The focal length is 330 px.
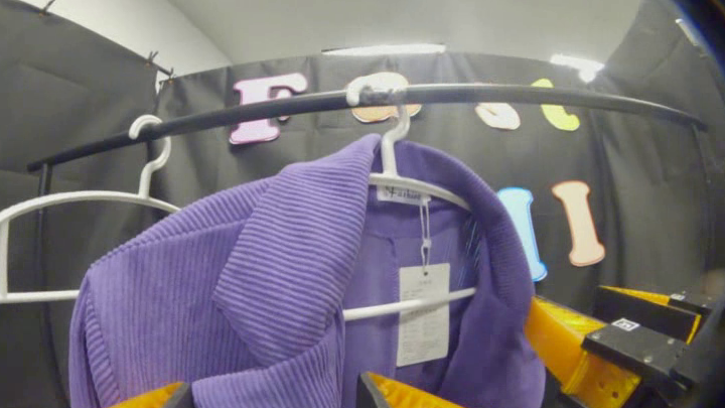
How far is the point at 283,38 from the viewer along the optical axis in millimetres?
2374

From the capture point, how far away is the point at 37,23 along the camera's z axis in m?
0.476

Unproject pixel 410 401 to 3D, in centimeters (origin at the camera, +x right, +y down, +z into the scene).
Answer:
(2.7, 9.1, 11.2)

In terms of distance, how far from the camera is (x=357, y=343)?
20.7 cm

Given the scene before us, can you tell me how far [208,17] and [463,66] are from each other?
1.958 m

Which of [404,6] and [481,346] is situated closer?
[481,346]

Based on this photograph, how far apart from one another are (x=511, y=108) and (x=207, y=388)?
124.8 centimetres

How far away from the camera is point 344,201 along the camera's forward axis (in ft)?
0.569

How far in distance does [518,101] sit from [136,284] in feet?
1.038

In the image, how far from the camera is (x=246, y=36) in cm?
224.7

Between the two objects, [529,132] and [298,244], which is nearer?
[298,244]

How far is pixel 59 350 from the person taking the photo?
1.676 feet

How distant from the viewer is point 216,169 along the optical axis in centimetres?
102.8

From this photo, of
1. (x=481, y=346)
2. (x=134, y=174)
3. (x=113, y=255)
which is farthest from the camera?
(x=134, y=174)

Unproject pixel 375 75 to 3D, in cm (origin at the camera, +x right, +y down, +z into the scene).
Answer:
(7.6, -54.4, 113.4)

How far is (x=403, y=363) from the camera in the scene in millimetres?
242

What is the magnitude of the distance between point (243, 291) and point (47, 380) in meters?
0.972

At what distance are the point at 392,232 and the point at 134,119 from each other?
1.208 metres

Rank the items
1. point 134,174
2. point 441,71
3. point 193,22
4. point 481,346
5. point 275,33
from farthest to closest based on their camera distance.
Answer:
point 275,33
point 193,22
point 441,71
point 134,174
point 481,346

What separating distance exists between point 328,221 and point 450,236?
0.499 ft

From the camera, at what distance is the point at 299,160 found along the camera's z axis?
3.418ft

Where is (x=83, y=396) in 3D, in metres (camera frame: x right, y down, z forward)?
(-0.134, 0.117, 0.090)

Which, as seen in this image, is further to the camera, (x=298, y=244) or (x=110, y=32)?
(x=110, y=32)
